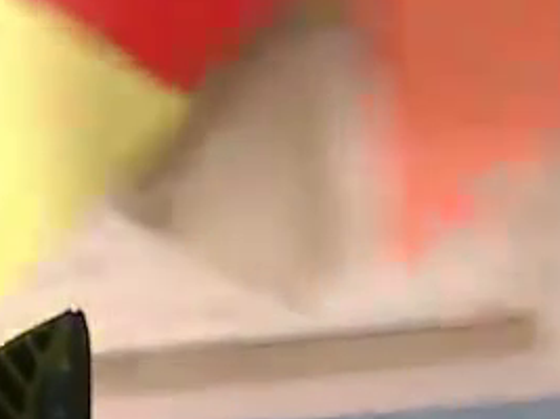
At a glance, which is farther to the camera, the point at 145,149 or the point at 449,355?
the point at 449,355

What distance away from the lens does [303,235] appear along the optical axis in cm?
13.7

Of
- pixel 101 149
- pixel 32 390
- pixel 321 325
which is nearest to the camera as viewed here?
pixel 32 390

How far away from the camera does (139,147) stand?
12.7cm

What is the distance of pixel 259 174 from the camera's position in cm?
13.0

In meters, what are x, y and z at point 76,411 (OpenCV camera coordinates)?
(-0.024, 0.024, 0.112)

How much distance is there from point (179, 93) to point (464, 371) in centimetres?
7.6

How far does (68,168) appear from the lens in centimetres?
12.8

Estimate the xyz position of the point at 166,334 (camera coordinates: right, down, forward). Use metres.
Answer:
(-0.018, 0.020, 0.151)

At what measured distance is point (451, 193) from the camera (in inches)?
5.35

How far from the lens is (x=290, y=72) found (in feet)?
0.395

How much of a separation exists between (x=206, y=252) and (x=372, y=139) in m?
0.030

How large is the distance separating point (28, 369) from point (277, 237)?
0.043 metres

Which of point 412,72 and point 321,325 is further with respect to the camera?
point 321,325

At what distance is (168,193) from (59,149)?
17 mm

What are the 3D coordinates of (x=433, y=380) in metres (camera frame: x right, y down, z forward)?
(0.026, 0.029, 0.167)

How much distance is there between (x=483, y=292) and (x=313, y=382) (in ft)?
0.102

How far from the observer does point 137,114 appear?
0.123 meters

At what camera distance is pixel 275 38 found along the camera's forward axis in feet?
0.384

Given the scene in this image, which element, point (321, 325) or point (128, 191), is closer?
point (128, 191)

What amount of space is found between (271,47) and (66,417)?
0.052 metres

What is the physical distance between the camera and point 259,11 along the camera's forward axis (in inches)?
4.49

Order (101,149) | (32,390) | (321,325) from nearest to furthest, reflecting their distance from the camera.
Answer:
(32,390)
(101,149)
(321,325)
